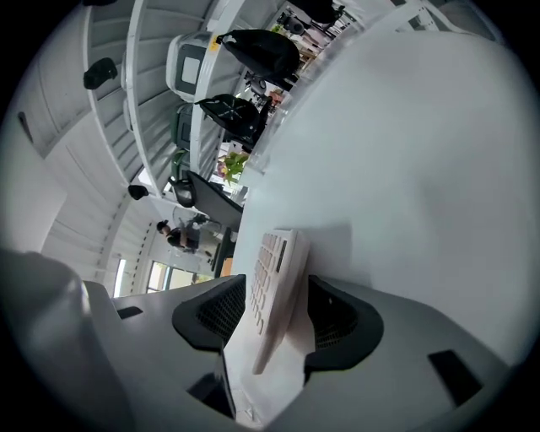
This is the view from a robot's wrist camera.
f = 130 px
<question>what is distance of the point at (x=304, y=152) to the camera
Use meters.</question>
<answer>0.20 m or so.</answer>
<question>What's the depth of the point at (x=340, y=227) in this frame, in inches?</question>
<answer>Estimated at 4 in.</answer>
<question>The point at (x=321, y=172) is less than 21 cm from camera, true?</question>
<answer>Yes.</answer>
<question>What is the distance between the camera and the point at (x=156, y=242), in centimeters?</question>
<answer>Its depth is about 322 cm.</answer>
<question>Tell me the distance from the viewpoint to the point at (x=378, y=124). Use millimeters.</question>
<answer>Roughly 82 mm.</answer>
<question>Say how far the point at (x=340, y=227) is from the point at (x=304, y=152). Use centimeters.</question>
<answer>Best guess: 16 cm.</answer>
